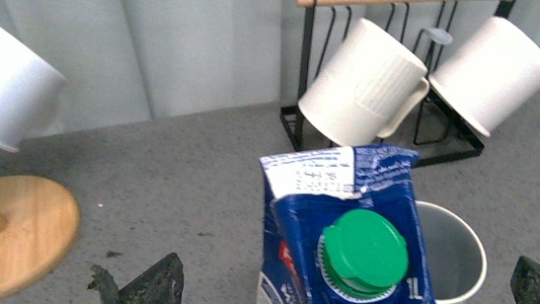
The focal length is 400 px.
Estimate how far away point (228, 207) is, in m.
0.39
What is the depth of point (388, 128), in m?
0.41
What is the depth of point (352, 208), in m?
0.14
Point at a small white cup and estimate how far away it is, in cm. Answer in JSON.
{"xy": [370, 85], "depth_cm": 33.7}
